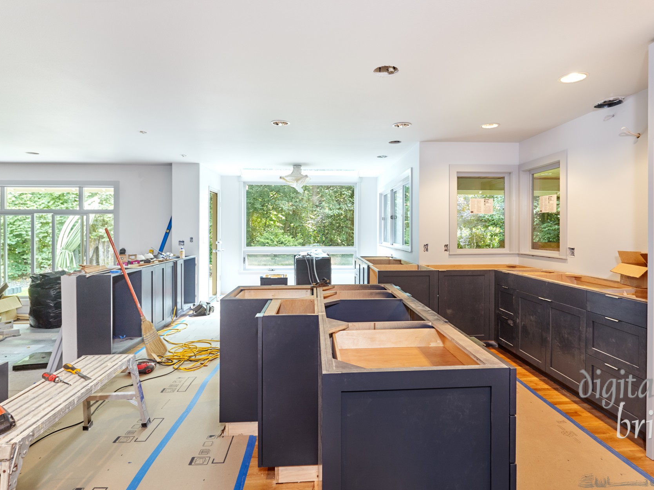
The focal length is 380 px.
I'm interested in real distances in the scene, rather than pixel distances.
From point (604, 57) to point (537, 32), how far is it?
0.64m

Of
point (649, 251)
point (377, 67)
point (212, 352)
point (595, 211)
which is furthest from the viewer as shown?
point (212, 352)

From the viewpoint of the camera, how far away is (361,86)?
2918 millimetres

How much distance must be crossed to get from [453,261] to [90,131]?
446cm

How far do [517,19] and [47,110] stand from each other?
154 inches

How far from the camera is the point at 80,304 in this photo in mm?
3863

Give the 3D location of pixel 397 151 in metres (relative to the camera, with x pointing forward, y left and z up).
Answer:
(5.36, -0.99, 1.31)

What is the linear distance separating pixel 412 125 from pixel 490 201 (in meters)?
1.54

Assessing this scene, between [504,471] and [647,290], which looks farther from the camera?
[647,290]

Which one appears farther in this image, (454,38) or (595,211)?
(595,211)

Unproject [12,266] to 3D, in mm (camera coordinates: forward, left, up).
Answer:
(6729, 5304, -367)

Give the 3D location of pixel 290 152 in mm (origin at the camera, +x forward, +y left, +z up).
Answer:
(5516, 514, 1313)

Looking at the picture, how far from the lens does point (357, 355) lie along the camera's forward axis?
1457 millimetres

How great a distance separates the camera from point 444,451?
3.43 feet

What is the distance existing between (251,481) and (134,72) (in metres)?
2.69

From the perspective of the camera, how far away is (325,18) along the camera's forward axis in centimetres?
199

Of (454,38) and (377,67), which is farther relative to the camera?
(377,67)

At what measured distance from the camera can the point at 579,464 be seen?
213 cm

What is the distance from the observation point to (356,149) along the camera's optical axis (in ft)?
17.3

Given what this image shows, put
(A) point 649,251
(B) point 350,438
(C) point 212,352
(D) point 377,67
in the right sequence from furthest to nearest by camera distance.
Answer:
(C) point 212,352 > (D) point 377,67 > (A) point 649,251 > (B) point 350,438

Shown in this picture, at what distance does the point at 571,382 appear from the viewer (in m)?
2.99

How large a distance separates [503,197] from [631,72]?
2234 mm

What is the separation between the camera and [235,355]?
96.3 inches
